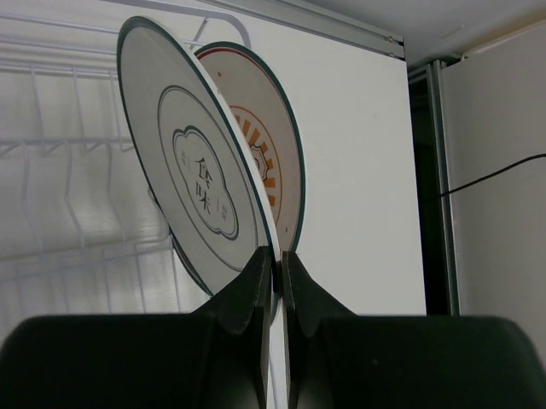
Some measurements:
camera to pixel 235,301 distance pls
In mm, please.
88 millimeters.
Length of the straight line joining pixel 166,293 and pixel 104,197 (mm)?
114 millimeters.
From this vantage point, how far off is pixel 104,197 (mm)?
317 millimeters.
